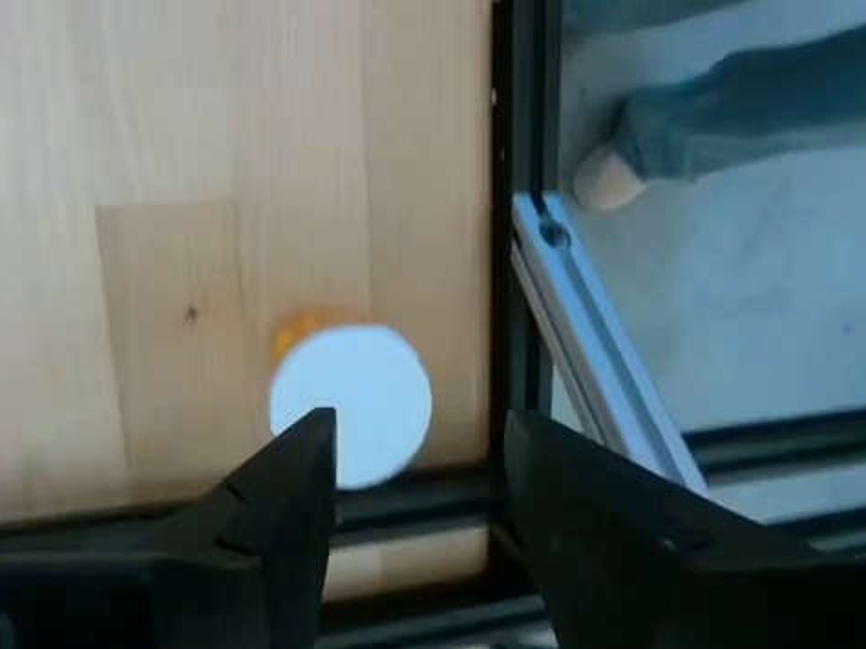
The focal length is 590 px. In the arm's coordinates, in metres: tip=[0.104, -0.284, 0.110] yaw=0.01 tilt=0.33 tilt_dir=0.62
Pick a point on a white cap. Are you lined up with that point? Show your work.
White cap: pixel (351, 372)
Spot straight below the gripper: (349, 375)
Offset right in the image ≈ 0.000 m
Offset up in the image ≈ 0.000 m
Image right, in the arm's axes = (cos(yaw), sin(yaw)) = (cos(0.01), sin(0.01)) = (1.000, 0.010)
Image up, in the arm's axes = (-sin(yaw), cos(yaw)) = (-0.010, 1.000)
Move = offset right · image right + offset up · image up = 0.000 · (1.000, 0.010) + 0.000 · (-0.010, 1.000) = (0.000, 0.000) m
Goal = tip + move = (0.104, -0.284) + (0.000, 0.000) = (0.104, -0.284) m
Distance to move = √(0.000² + 0.000²) = 0.000 m
Lined up (within 0.02 m)? 0.000 < 0.02, so yes
